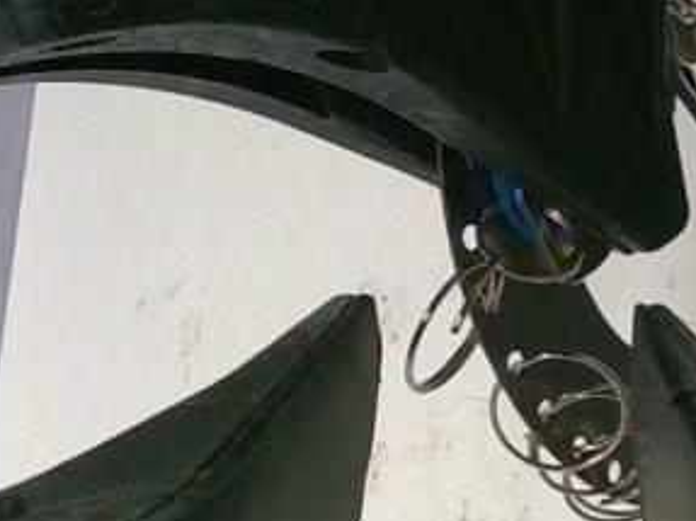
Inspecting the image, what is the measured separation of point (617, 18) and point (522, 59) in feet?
0.067

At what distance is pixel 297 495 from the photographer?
10.5cm

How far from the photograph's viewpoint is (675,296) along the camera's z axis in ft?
1.257

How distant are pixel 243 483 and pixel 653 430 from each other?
4.8 cm

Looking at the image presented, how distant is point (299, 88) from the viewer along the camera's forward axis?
154 millimetres

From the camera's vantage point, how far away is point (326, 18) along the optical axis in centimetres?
11.6

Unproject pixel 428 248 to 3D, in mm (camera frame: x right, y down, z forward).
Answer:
(38, -6, 482)

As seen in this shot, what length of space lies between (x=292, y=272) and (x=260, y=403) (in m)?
0.443

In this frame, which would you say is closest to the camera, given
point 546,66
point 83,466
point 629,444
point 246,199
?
point 83,466

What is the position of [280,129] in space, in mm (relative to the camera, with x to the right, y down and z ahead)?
(-34, -71, 580)

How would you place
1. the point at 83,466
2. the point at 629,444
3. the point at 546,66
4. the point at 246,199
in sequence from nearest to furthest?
the point at 83,466 < the point at 546,66 < the point at 629,444 < the point at 246,199

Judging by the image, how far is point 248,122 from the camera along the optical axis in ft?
1.978

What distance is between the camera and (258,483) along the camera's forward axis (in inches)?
3.65

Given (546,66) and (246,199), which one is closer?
(546,66)

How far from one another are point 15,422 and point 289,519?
25.83 inches

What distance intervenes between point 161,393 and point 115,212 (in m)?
0.135

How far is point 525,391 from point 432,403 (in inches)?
11.51

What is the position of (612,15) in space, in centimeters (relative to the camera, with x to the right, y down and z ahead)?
(3.9, -3.7, 15.2)

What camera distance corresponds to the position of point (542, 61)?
0.475 ft

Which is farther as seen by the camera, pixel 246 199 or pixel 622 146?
pixel 246 199

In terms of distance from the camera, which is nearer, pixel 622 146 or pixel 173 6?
pixel 173 6

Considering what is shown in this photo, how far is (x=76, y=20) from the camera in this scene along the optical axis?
3.94 inches

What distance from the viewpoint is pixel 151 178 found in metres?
0.664
